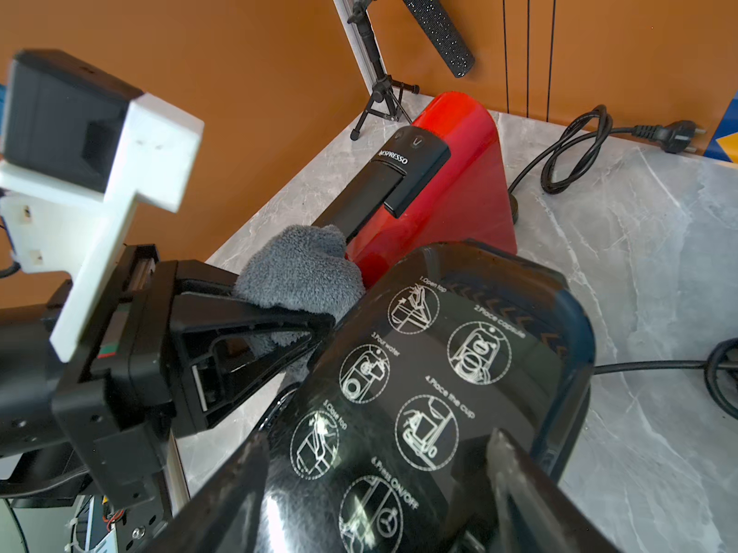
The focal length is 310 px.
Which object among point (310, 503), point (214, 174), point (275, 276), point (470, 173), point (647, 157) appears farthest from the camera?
point (214, 174)

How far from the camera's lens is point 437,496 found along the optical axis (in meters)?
0.095

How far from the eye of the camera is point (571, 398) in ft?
0.357

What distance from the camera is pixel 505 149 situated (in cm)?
48.6

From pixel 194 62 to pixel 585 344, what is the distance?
676 millimetres

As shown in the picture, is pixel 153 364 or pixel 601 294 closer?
pixel 153 364

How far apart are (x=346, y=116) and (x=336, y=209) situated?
1.913ft

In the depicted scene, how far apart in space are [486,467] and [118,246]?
0.475 ft

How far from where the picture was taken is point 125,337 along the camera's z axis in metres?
0.122

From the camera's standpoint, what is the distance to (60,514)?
471mm

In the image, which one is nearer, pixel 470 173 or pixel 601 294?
pixel 470 173

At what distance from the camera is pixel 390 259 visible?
0.260 meters

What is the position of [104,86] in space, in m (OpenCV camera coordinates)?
(-0.083, -0.056, 0.099)

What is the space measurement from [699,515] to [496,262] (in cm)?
27.5

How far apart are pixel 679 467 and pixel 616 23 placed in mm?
437

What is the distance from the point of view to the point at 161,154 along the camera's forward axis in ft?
0.358

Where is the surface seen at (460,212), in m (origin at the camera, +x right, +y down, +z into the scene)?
(0.088, -0.058, 0.295)

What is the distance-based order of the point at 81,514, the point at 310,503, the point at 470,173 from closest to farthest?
the point at 310,503 < the point at 470,173 < the point at 81,514

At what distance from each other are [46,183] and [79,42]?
554 millimetres

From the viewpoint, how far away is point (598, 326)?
0.315 m

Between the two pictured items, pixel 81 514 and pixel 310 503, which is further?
pixel 81 514

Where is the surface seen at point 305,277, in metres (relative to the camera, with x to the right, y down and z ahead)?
(-0.033, 0.000, 0.162)

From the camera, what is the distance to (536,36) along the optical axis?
424 millimetres
